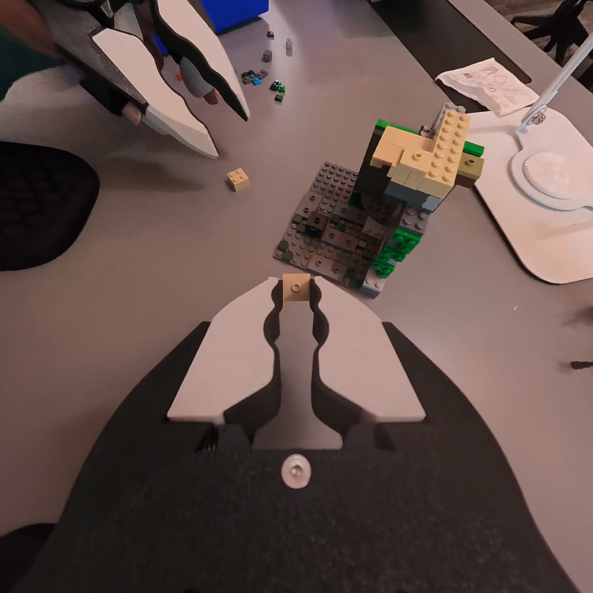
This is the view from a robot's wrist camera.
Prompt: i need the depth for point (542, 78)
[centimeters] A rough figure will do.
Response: ~34 cm.

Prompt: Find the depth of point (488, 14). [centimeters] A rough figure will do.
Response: ~40 cm.

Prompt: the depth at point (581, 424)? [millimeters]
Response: ~186 mm.

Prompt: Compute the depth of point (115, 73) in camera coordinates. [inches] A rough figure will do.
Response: ~6 in.

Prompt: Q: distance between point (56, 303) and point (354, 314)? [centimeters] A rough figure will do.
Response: ~24 cm.

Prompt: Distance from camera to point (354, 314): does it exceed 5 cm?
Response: Yes.

